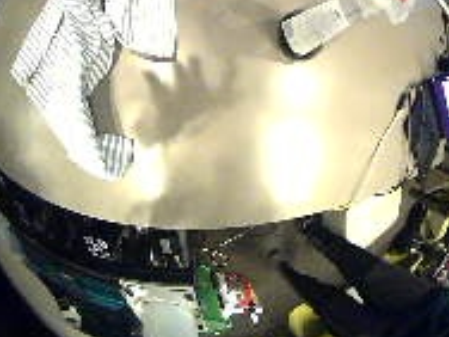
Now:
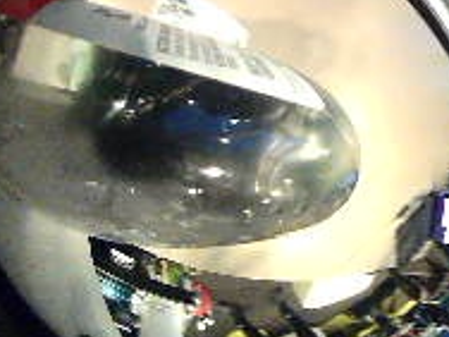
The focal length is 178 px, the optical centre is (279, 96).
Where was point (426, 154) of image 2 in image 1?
[400, 37]
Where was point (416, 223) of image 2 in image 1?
[420, 112]
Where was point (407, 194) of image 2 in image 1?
[397, 81]
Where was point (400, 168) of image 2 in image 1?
[376, 49]
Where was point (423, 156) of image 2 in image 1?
[398, 40]
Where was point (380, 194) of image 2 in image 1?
[366, 79]
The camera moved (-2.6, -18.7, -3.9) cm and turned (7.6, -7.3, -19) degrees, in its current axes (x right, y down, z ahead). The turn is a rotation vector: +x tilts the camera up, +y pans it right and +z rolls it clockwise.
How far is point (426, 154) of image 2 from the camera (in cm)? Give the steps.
Same point in image 1: (400, 37)
Lens distortion: too large to triangulate
Depth by eye: about 51.2 cm
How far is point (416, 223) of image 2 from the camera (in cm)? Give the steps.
Same point in image 1: (420, 112)
Lens distortion: too large to triangulate
Depth by eye: about 48.0 cm
